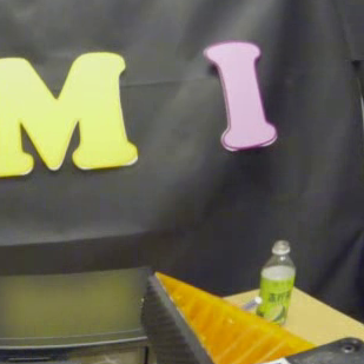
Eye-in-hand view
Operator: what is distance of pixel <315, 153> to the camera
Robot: It's roughly 1045 millimetres from the lens.
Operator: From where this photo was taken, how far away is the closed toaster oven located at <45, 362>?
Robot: The camera is 346 millimetres from the closed toaster oven located at <45, 362>.
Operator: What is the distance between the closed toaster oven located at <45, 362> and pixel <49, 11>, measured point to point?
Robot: That's roughly 884 millimetres.
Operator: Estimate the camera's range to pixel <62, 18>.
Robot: 848 millimetres from the camera.
